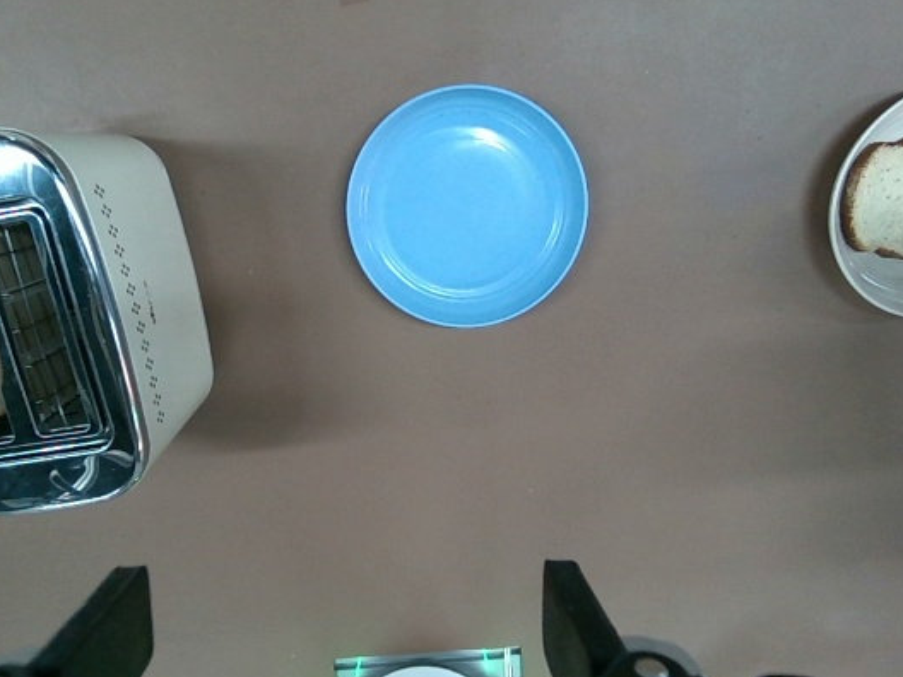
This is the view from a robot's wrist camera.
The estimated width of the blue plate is 19.9 centimeters.
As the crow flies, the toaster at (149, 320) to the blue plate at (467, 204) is 27.0 centimeters.
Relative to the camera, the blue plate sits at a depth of 55.7 centimeters.
